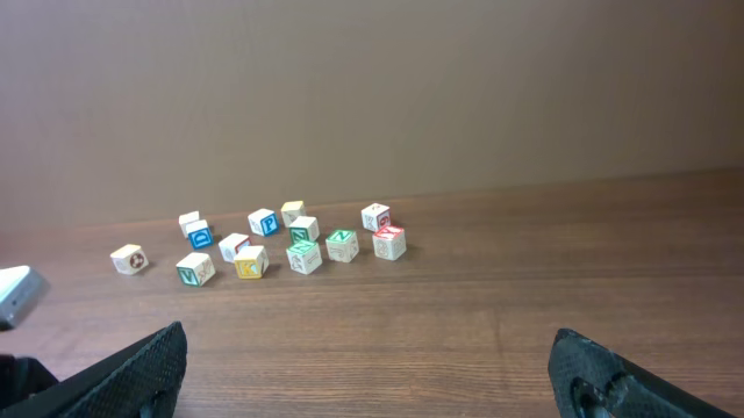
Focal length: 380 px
Prompt: If you guide a person sharing the camera's view toward the pale cube at (194, 267) by clock directions, with 12 straight ahead, is it closer to 3 o'clock or 9 o'clock?
Response: 9 o'clock

Prompt: To place a cup beside the bird cube at (130, 260) on the side away from the white cube at (303, 253), should it go left or right of the bird cube at (130, 260) in the image?
Response: left

Prompt: After rotating the image a quarter turn to the right, would the bird cube at (130, 260) sit below or above the white cube at (303, 253)?
Response: above

